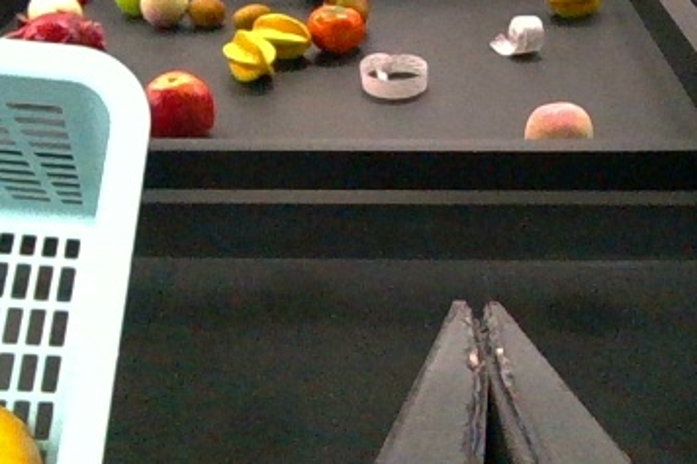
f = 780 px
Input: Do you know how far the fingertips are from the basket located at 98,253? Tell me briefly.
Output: About 26.0 cm.
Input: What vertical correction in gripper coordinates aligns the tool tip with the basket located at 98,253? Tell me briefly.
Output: It's 13.1 cm down in the gripper's frame.
